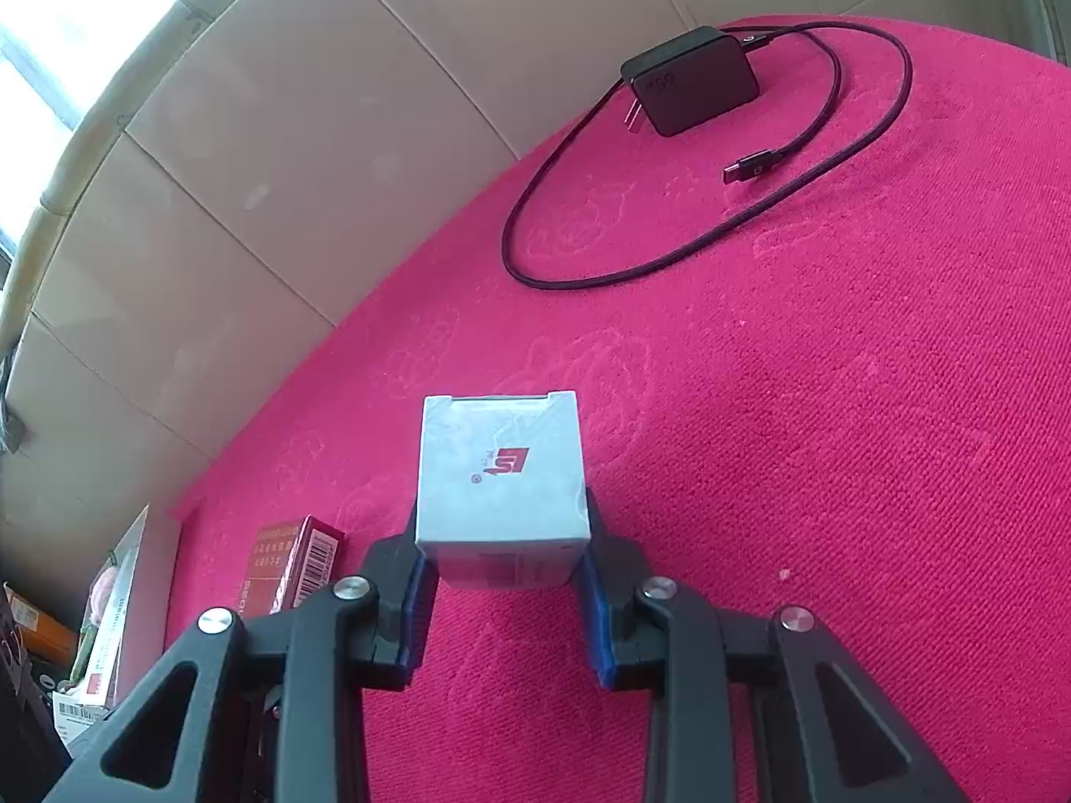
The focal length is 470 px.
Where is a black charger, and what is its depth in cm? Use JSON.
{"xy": [692, 82], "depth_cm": 19.1}
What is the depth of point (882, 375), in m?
0.091
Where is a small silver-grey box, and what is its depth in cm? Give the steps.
Position in the image: (503, 479)
Edge pixels: (417, 494), (585, 488)
Size in the image = sqrt((585 - 417)^2 + (494 - 488)^2) = 168 px
True size ≈ 3.3 cm
Distance = focal length * true size / size in the image = 470 * 3.3 / 168 = 9.2 cm
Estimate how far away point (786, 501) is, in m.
0.094
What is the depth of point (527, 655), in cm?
11.2
